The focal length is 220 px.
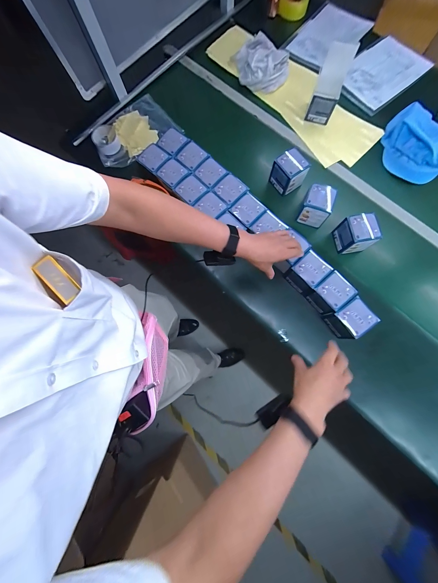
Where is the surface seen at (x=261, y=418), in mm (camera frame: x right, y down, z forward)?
(75, 221, 386)

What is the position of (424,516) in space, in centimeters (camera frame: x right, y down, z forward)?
(99.8, 109.5, 107.8)

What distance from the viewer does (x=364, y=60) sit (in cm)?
94.1

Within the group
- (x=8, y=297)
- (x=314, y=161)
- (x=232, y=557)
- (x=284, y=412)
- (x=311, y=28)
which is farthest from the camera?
(x=311, y=28)

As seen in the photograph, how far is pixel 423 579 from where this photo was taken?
103.3 cm

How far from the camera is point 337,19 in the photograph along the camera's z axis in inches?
40.67

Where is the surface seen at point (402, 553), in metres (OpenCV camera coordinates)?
(0.905, 1.291, 1.092)

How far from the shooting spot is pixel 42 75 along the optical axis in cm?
82.7

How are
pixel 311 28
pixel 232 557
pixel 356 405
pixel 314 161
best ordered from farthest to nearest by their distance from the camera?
pixel 311 28
pixel 314 161
pixel 356 405
pixel 232 557

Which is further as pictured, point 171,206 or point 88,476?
point 171,206

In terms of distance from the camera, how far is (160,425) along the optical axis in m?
1.261

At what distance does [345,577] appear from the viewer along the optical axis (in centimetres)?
114.4

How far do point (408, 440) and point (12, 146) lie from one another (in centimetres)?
100.6

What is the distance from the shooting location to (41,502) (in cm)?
17.9

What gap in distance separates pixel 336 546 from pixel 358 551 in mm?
107

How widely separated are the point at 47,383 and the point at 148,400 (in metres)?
0.264

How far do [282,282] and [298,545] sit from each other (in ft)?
4.933

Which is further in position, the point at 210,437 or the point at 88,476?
the point at 210,437

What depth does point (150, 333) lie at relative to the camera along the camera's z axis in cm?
49.3

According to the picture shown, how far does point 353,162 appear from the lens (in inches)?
32.79

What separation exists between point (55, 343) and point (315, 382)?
0.389 m

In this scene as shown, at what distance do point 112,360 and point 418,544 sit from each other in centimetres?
175.9
